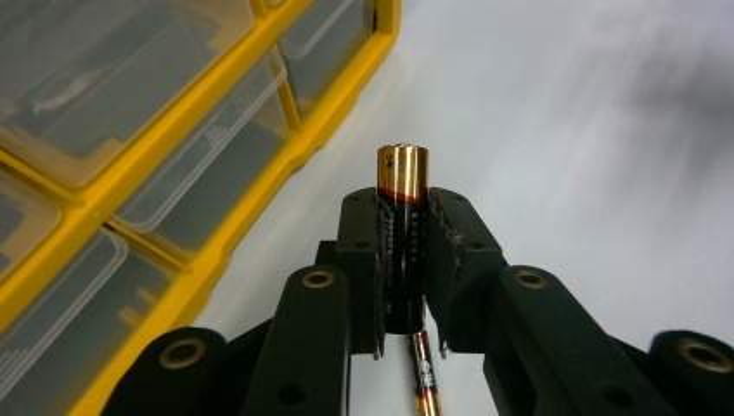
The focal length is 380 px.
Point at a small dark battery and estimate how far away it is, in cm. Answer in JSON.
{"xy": [400, 158], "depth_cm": 9.1}
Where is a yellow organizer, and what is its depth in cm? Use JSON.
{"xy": [75, 198], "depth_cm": 14.5}
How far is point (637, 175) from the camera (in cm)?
28.4
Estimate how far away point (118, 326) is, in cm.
20.3
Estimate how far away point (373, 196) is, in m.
0.093
